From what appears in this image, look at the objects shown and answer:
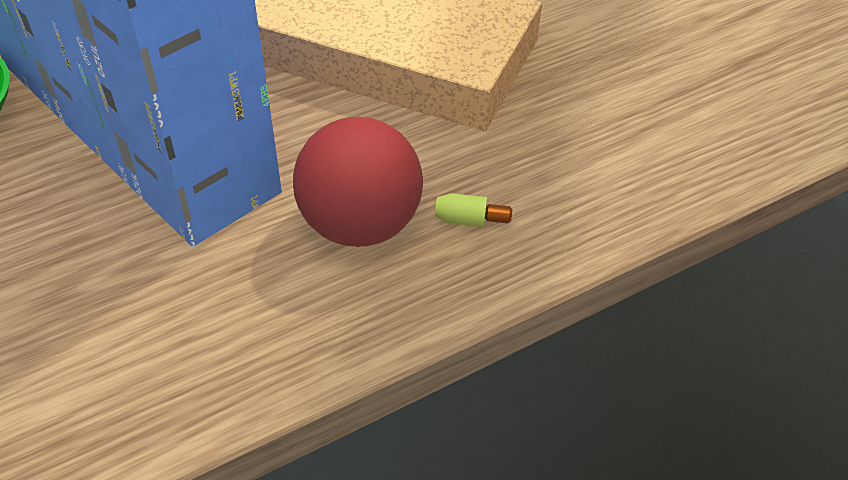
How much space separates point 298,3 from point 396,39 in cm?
7.0

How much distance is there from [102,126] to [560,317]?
0.844 feet

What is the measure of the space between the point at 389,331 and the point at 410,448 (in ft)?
3.40

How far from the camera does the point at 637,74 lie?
1.855 ft

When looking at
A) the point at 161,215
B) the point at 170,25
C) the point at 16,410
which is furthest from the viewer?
the point at 161,215

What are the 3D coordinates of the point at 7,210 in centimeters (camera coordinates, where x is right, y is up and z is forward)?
(-22.2, 1.6, 47.9)

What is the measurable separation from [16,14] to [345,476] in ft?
3.42

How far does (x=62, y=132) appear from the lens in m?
0.52

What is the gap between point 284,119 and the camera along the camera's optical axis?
0.53 metres

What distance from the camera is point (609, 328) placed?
1.59 meters

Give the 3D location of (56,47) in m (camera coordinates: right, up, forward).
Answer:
(-0.186, 0.097, 0.455)

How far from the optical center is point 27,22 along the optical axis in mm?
470

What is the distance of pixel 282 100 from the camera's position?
542 millimetres

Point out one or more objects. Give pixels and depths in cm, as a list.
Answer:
- plug (470,210): 46.7 cm

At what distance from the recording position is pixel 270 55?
0.55 meters

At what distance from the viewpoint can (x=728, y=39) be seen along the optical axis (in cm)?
59.2

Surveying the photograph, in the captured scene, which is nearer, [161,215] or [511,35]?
[161,215]

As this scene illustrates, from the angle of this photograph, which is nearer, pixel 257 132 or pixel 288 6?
pixel 257 132
